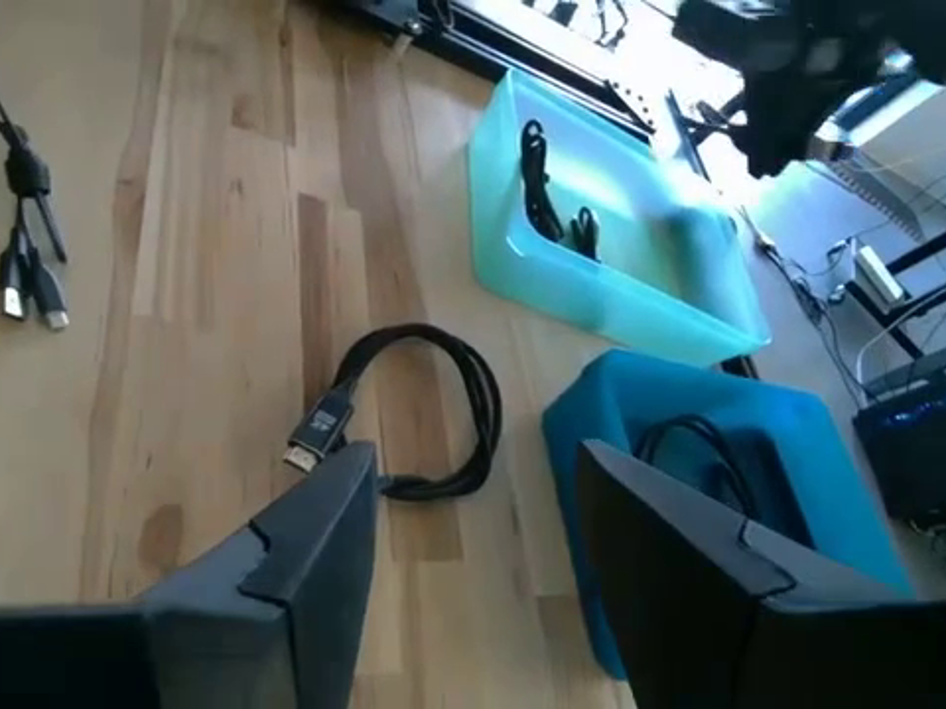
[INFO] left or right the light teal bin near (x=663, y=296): right
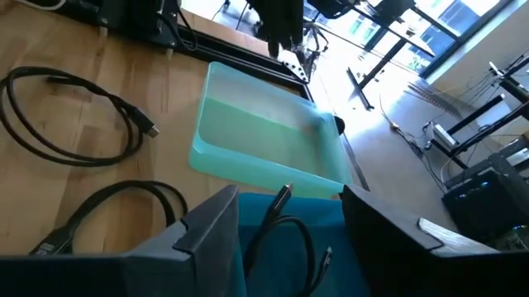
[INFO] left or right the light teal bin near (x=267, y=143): left
